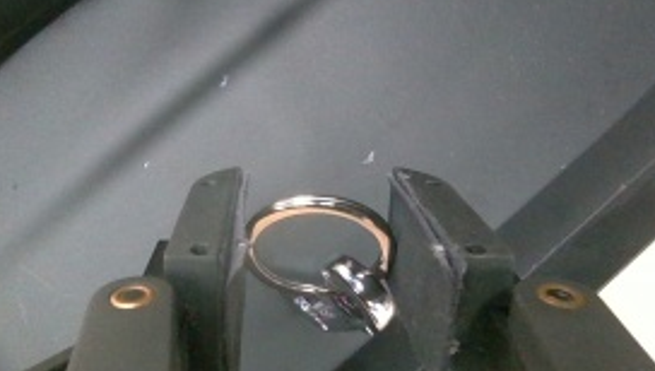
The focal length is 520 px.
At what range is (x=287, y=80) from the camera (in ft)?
0.51

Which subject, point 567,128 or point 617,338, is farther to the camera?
point 567,128

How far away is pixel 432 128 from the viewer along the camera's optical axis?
162 mm

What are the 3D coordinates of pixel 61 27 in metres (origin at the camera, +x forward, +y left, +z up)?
(0.145, 0.078, 0.046)

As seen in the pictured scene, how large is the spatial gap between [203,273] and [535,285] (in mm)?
47

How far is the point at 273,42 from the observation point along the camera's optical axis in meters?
0.16

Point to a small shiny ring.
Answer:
(316, 242)

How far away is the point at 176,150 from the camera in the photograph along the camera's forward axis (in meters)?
0.15

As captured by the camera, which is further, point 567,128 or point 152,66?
point 567,128

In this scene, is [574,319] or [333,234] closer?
[574,319]

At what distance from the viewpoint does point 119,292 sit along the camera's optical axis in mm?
70

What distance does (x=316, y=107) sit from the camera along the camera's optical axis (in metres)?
0.16

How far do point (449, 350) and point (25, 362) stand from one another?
0.387 feet

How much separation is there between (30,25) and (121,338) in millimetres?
122

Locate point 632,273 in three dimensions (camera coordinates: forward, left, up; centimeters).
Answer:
(16.9, -9.1, -2.7)

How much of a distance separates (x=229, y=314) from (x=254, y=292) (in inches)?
2.78

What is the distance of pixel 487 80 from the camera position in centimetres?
16.7

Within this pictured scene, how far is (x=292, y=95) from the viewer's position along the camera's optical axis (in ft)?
0.51
